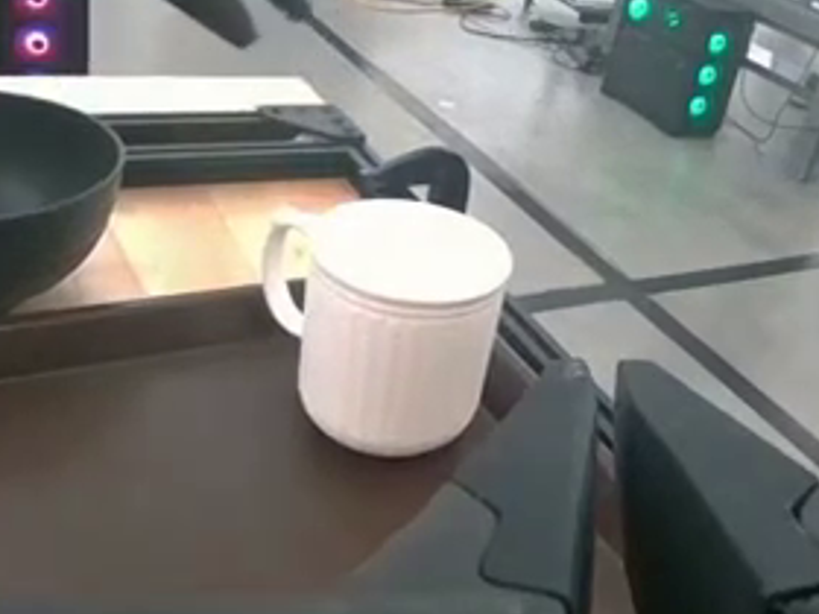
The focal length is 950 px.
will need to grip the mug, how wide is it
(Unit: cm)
The mug measures 9.0 cm across.

